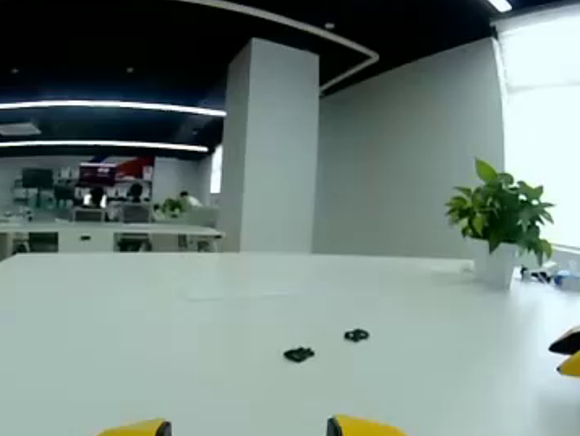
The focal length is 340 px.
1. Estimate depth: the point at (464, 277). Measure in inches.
Approximately 37.2 in.
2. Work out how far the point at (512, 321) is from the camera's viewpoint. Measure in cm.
I'd estimate 48.7 cm.
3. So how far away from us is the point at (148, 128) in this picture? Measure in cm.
That's 501.1 cm.
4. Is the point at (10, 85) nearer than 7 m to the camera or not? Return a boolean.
True
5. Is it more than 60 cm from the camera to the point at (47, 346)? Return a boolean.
False
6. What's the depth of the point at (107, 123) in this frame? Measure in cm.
Approximately 467.8 cm.
